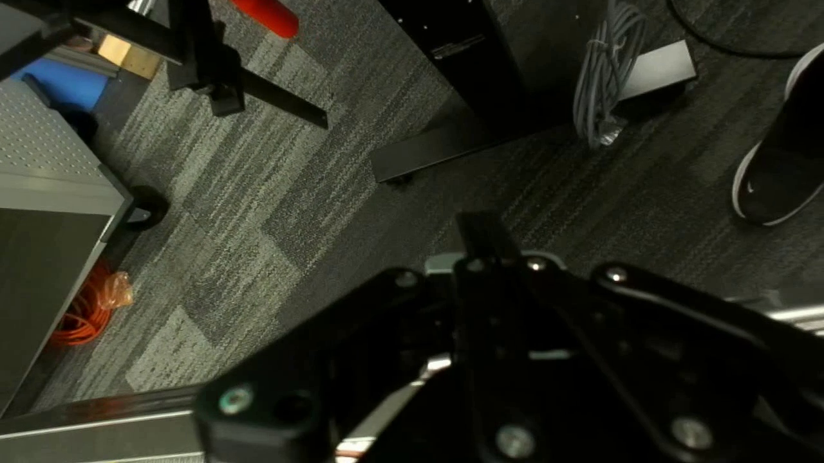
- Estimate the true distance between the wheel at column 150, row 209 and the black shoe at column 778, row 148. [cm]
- 144.1 cm.
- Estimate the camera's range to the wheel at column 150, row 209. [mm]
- 1298 mm.
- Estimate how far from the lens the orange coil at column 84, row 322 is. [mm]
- 1379 mm.
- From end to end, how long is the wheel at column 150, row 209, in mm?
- 127 mm.
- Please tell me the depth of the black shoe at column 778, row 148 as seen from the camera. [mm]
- 827 mm.
